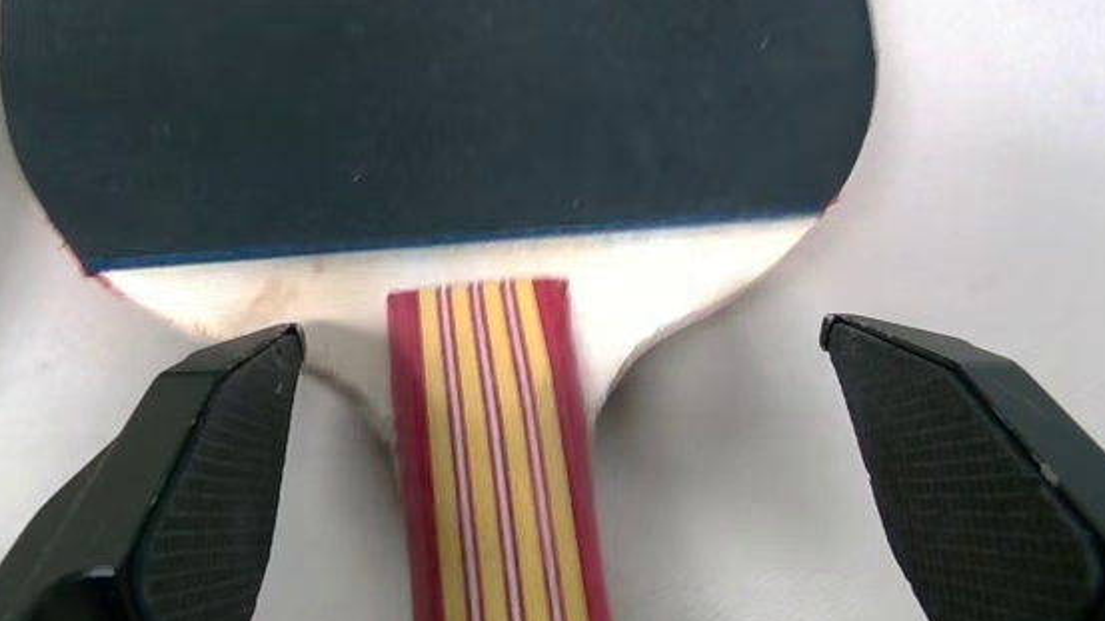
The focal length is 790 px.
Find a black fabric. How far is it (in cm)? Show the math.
Position in the image: (332, 24)
Edge pixels: (2, 33), (870, 33)
Span in the image = 870 - 2 = 868 px
True span ≈ 15.8 cm
Distance from the camera = focal length · true span / span in the image = 790 · 15.8 / 868 = 14.4 cm
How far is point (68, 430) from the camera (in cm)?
12.5
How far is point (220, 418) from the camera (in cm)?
7.5
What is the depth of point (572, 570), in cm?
10.2
